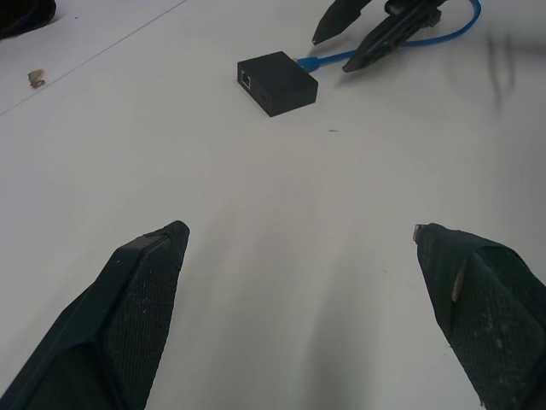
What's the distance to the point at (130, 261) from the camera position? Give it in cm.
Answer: I'd say 7.3 cm.
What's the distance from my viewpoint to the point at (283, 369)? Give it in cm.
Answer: About 14.7 cm from the camera.
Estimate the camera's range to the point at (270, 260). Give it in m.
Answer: Roughly 0.179 m from the viewpoint.
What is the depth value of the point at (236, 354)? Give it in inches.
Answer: That's 5.8 in.
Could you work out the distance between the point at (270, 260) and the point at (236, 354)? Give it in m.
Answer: ~0.050 m
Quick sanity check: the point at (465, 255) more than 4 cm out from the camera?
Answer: Yes
